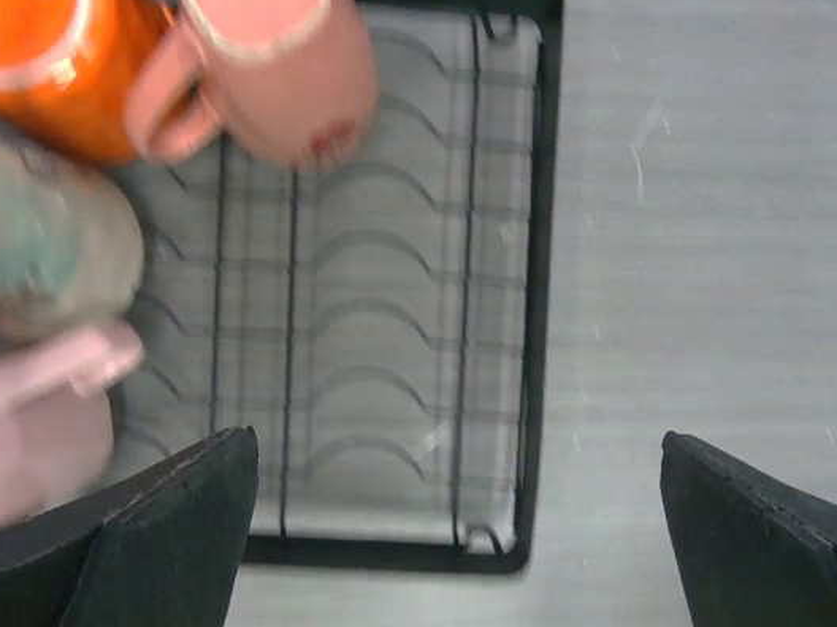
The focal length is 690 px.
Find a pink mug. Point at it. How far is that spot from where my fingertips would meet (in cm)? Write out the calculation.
Where the fingertips would meet: at (457, 449), depth ≈ 14.9 cm
Pink mug: at (265, 41), depth ≈ 24.5 cm
Ahead = object depth - fingertip depth = 24.5 - 14.9 = 9.6 cm
Right of the fingertips ≈ -7.1 cm
Down from the fingertips ≈ -13.5 cm
Straight-line distance = √(ahead² + right² + down²) = √(9.6² + (-7.1)² + (-13.5)²) = 18.0 cm
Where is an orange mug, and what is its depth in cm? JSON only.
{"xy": [37, 49], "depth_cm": 25.4}
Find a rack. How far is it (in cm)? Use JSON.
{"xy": [341, 314], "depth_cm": 36.1}
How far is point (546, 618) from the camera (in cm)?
39.1
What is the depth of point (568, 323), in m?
0.388
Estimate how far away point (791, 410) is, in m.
0.400
